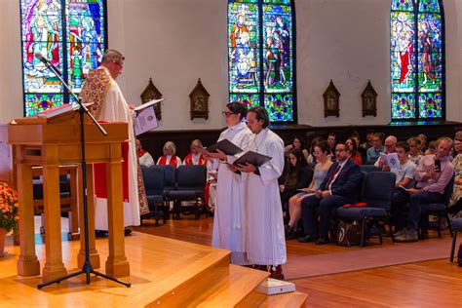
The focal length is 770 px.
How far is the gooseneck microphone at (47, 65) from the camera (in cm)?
429.3
